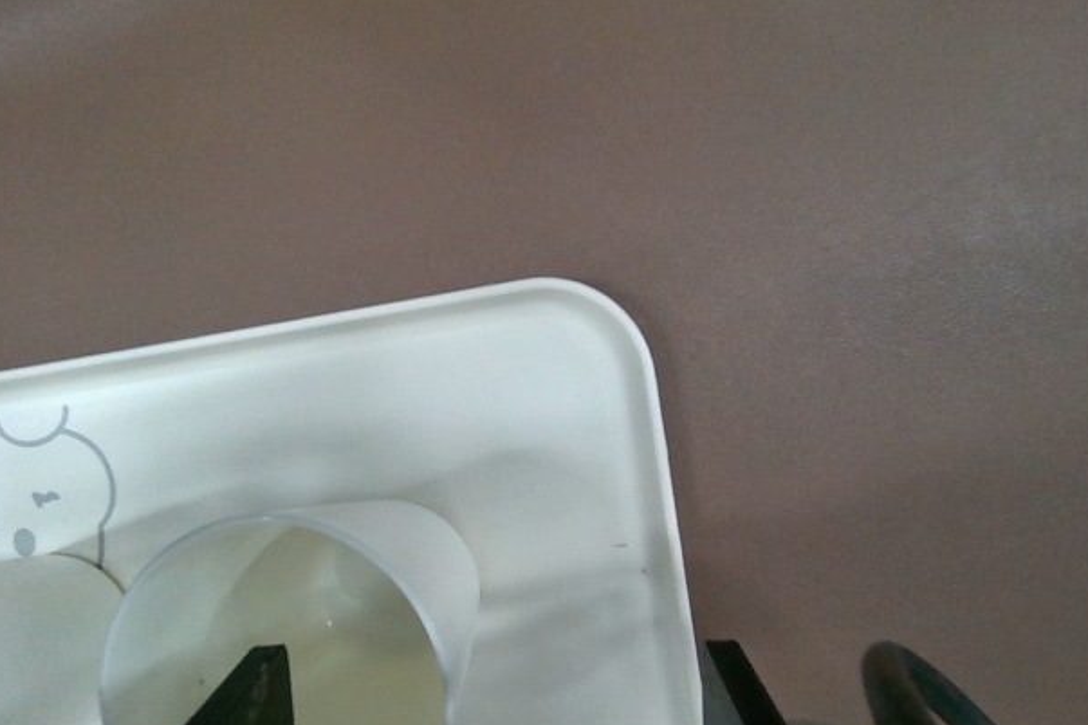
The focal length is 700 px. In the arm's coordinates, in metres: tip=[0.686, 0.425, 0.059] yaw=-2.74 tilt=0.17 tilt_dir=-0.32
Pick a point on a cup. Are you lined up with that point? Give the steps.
Cup: at (363, 587)
Spot straight below the gripper: (530, 587)
Gap right in the picture: about -0.055 m
Gap up in the picture: about -0.001 m
Picture right, in the arm's axes = (cos(yaw), sin(yaw)) = (cos(-2.74), sin(-2.74)) = (-0.920, -0.391)
Picture up, in the arm's axes = (-sin(yaw), cos(yaw)) = (0.391, -0.920)
Move = gap right * picture right + gap up * picture up = -0.055 * (-0.920, -0.391) + (-0.001) * (0.391, -0.920) = (0.050, 0.022) m
Goal = tip + move = (0.686, 0.425) + (0.050, 0.022) = (0.736, 0.447) m
Length of the move = sqrt(0.050^2 + 0.022^2) = 0.055 m
Lined up (within 0.02 m)? 0.055 >= 0.02, so no
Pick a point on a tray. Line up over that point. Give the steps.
Tray: at (495, 406)
Spot straight below the gripper: (530, 587)
Gap right in the picture: about -0.010 m
Gap up in the picture: about 0.058 m
Picture right, in the arm's axes = (cos(yaw), sin(yaw)) = (cos(-2.74), sin(-2.74)) = (-0.920, -0.391)
Picture up, in the arm's axes = (-sin(yaw), cos(yaw)) = (0.391, -0.920)
Move = gap right * picture right + gap up * picture up = -0.010 * (-0.920, -0.391) + 0.058 * (0.391, -0.920) = (0.032, -0.049) m
Goal = tip + move = (0.686, 0.425) + (0.032, -0.049) = (0.718, 0.376) m
Length of the move = sqrt(0.032^2 + (-0.049)^2) = 0.059 m
Lined up before moving (within 0.02 m)? 0.059 >= 0.02, so no
